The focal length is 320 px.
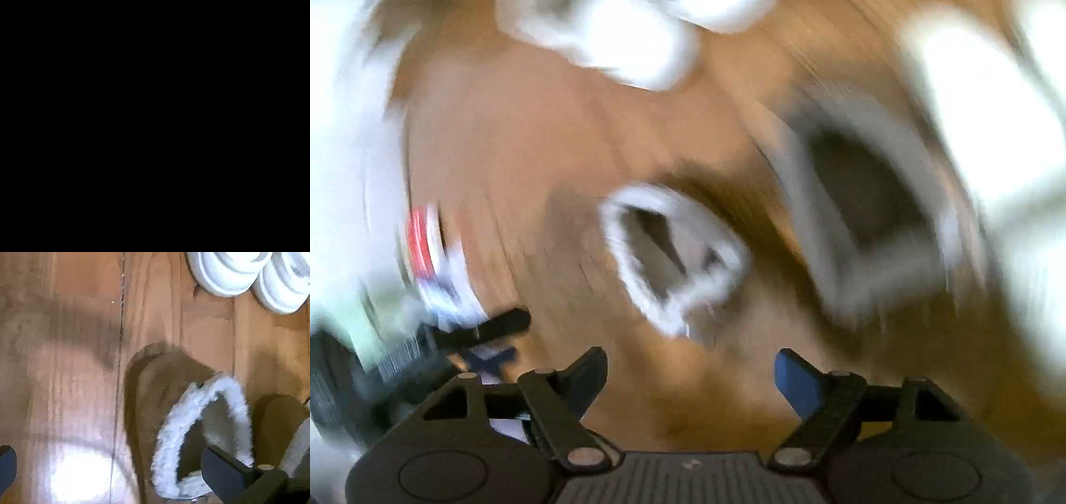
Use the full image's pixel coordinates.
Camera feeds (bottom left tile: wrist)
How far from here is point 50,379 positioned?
0.294 meters

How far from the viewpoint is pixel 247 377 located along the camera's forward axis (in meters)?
0.379

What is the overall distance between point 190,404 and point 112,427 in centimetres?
10.1

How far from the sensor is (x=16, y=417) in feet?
0.920

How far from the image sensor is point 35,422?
288 mm

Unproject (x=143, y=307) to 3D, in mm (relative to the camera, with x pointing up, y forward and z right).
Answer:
(75, 330, -12)

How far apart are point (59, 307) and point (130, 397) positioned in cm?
11.6

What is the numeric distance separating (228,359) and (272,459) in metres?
0.130

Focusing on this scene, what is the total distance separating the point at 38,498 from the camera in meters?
0.287

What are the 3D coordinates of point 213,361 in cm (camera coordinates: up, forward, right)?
(1.9, 36.0, 6.8)

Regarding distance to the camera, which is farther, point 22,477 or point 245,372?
point 245,372

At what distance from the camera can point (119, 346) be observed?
320 mm

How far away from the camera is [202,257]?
328 mm

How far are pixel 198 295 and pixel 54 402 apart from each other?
0.652 ft

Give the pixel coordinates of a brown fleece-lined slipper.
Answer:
(171, 403)

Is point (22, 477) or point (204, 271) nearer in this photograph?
point (22, 477)

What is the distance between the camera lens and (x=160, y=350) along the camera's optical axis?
0.336 meters

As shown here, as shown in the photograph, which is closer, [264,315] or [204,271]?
[204,271]
